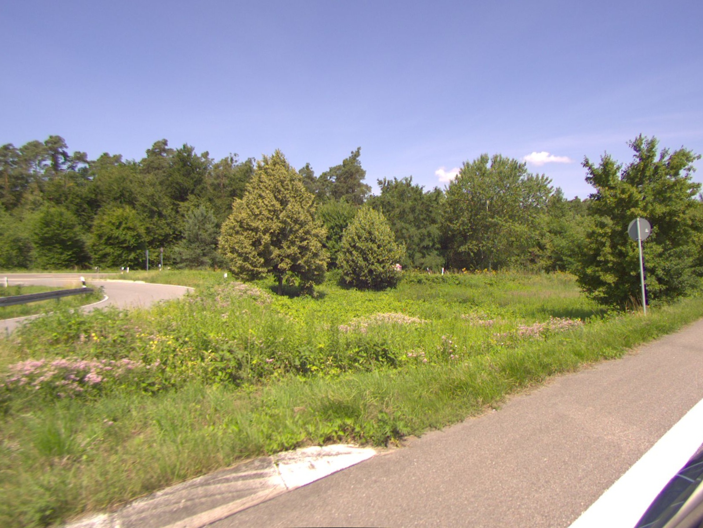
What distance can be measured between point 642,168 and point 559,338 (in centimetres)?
1190

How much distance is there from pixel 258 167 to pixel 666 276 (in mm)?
22417

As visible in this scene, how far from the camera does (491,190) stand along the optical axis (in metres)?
50.7

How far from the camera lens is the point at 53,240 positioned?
55064mm

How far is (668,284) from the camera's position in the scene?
1626cm

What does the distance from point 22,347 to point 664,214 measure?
20.4 metres

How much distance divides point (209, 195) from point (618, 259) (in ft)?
216

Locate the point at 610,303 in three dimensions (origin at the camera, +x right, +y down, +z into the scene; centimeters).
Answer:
(1136, 165, 1952)

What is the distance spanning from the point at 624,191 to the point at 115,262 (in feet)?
178

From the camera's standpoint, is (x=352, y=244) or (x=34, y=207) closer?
(x=352, y=244)

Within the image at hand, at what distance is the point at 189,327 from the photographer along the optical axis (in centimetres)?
658

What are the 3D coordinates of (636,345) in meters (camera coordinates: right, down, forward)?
(5.04, 1.39, 7.89)

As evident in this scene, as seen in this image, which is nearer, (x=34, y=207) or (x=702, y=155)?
(x=702, y=155)

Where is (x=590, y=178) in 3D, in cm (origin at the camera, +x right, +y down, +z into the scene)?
(1020, -350, 1894)

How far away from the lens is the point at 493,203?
194 ft

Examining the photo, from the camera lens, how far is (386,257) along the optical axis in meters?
34.8

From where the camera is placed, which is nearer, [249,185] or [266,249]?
[266,249]

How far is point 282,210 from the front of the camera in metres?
28.7

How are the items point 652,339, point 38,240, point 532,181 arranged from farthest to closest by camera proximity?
point 38,240 > point 532,181 > point 652,339

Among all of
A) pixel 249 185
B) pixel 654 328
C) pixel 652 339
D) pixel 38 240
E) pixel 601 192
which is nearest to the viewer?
pixel 652 339

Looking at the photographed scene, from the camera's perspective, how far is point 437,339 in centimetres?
1461

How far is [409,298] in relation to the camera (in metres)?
28.7

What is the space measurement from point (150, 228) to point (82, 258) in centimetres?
975
